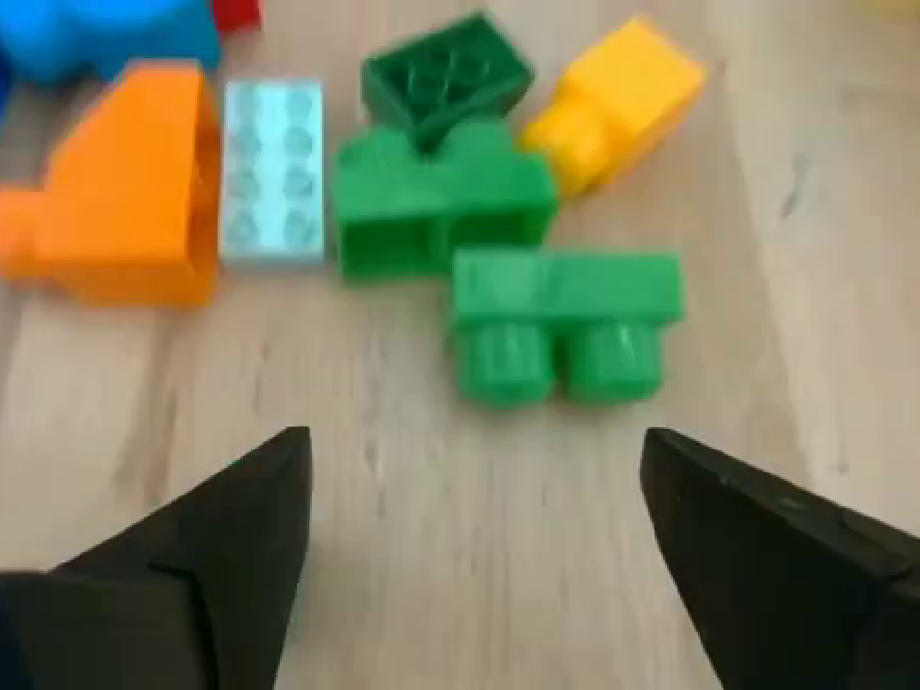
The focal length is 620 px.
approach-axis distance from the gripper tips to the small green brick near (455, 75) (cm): 12
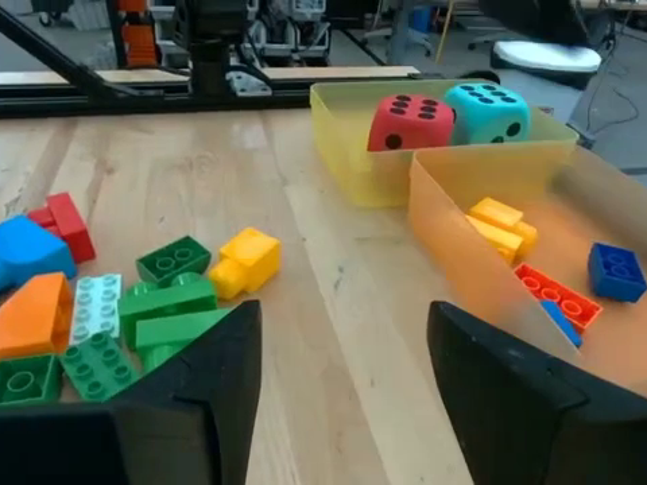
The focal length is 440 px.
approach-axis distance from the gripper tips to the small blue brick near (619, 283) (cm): 22
